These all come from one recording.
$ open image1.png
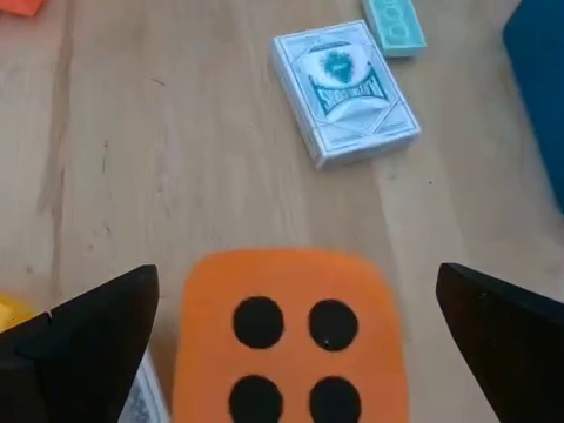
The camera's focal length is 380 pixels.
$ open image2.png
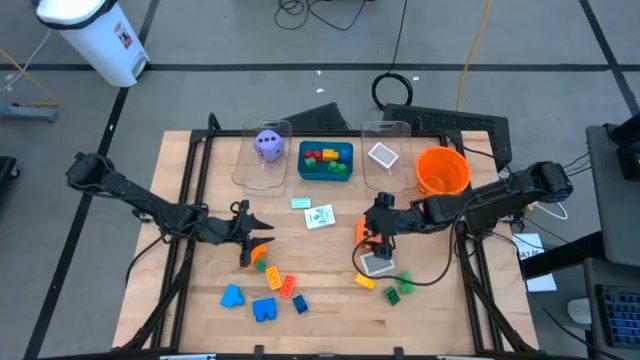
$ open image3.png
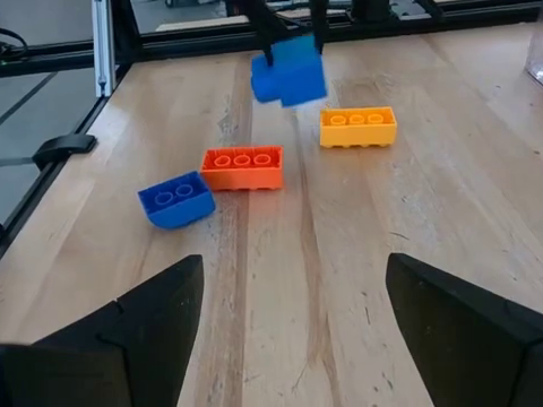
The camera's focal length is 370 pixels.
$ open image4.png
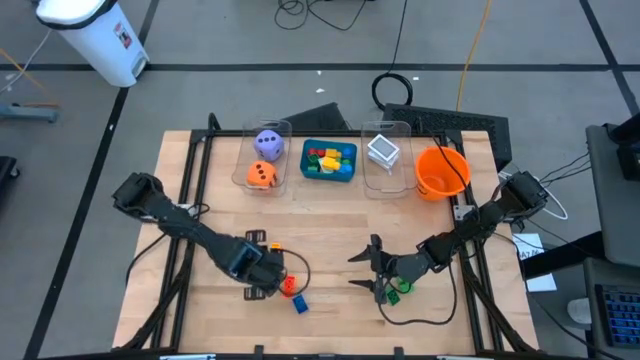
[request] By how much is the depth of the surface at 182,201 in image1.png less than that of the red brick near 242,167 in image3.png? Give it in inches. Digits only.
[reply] 3
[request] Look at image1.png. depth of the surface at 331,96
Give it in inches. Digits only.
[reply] 9
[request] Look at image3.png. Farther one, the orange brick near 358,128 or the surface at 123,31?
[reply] surface at 123,31
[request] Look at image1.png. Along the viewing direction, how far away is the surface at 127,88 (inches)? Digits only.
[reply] 9
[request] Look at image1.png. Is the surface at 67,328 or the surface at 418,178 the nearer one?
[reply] surface at 67,328
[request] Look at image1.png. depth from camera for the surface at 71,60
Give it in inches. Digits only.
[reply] 9
